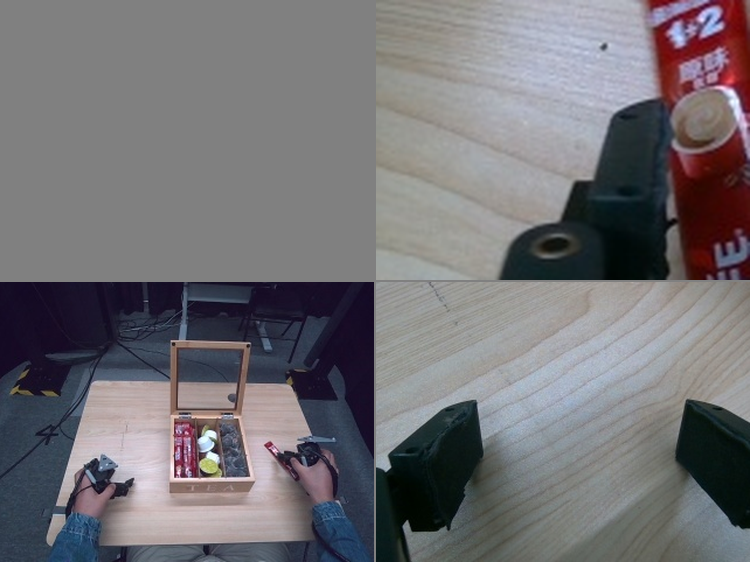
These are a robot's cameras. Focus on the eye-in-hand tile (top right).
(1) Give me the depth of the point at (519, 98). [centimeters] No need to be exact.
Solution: Maybe 14 centimeters.
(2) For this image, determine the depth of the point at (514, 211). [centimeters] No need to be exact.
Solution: Close to 13 centimeters.
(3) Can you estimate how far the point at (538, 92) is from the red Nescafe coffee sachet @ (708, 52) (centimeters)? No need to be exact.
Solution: My estimate is 4 centimeters.
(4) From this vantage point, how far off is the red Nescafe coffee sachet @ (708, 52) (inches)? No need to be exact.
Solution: Around 5 inches.
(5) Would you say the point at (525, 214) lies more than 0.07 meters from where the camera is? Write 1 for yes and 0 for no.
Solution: 1
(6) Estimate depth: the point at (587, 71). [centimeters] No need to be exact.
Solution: Depth: 14 centimeters.
